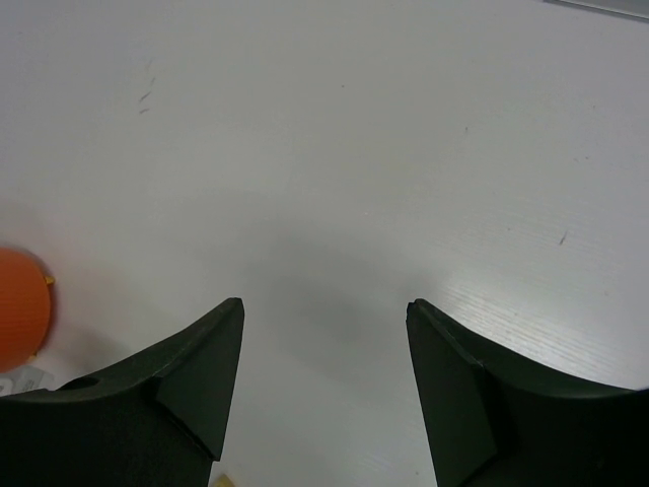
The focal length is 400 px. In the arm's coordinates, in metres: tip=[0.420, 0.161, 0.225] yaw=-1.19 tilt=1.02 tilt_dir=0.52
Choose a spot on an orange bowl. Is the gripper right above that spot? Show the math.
Orange bowl: pixel (25, 299)
Where the gripper would land: (383, 307)
Error right in the image ~ -0.364 m
Error up in the image ~ 0.011 m
Image right, in the arm's axes = (cos(yaw), sin(yaw)) = (cos(-1.19), sin(-1.19)) = (0.372, -0.928)
Image up, in the arm's axes = (-sin(yaw), cos(yaw)) = (0.928, 0.372)
Move = error right * image right + error up * image up = -0.364 * (0.372, -0.928) + 0.011 * (0.928, 0.372) = (-0.125, 0.342) m
Goal = tip + move = (0.420, 0.161) + (-0.125, 0.342) = (0.295, 0.503) m
Length of the move = sqrt((-0.125)**2 + 0.342**2) = 0.364 m
Lined up (within 0.02 m)? 0.364 >= 0.02, so no
